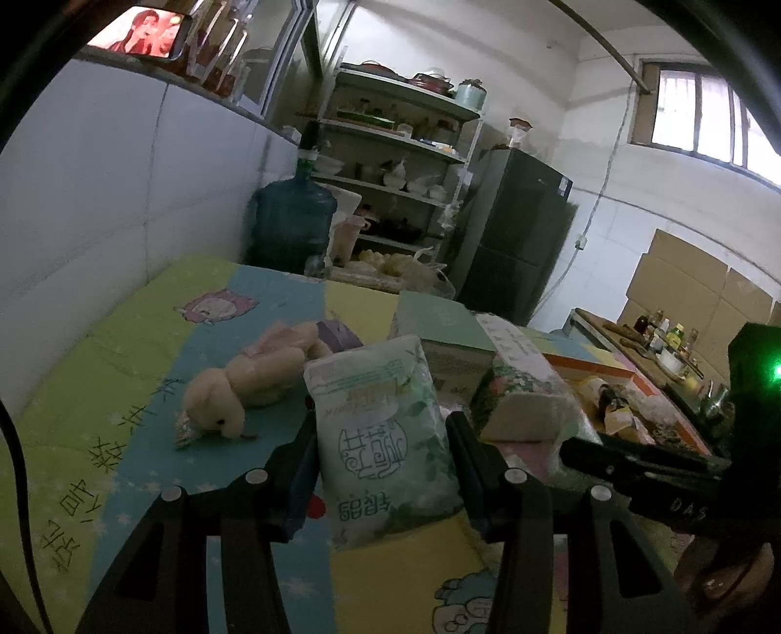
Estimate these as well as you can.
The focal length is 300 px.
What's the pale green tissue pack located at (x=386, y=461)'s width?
4.4 cm
